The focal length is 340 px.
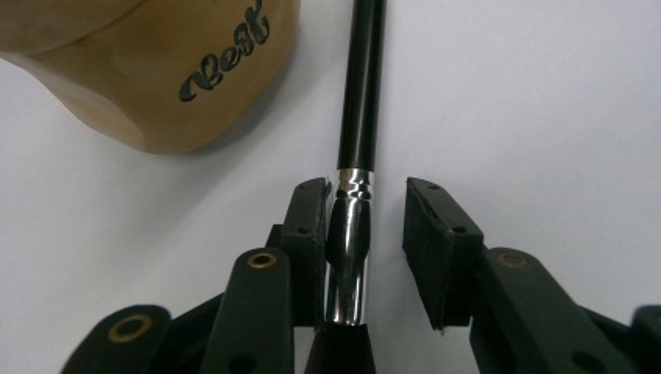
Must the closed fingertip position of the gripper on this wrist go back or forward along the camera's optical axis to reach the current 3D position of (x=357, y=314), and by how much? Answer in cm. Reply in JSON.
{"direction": "back", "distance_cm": 2.7}

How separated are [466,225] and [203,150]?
9.3cm

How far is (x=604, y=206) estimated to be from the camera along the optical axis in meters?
0.104

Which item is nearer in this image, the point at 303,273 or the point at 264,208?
the point at 303,273

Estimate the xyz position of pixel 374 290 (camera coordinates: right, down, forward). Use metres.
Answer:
(0.014, 0.033, 0.108)

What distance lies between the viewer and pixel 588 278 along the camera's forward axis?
0.101 meters

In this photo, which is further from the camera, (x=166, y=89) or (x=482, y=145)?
(x=482, y=145)

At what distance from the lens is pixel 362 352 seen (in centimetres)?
8.6

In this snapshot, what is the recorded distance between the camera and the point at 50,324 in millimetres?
117

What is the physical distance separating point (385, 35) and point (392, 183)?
54mm

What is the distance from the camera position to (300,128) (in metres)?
0.119

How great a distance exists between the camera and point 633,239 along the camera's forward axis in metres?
0.102

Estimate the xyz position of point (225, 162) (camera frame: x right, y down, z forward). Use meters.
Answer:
(-0.038, -0.008, 0.120)

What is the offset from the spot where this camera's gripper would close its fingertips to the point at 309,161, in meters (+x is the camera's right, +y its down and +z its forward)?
(-0.017, -0.016, 0.004)

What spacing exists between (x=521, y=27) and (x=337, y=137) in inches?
2.95

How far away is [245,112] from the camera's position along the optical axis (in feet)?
0.402

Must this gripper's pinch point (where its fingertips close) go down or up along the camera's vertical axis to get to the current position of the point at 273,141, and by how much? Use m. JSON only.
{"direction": "up", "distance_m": 0.024}

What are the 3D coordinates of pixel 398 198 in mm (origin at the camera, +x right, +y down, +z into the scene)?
(22, 4, 112)

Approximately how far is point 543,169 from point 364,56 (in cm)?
6.8

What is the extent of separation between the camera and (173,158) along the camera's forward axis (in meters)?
0.123

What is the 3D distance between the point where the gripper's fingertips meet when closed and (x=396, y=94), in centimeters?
4.2

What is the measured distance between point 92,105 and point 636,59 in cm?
16.5

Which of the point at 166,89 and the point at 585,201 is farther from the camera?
the point at 585,201

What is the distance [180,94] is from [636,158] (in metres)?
0.138

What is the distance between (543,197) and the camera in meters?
0.107
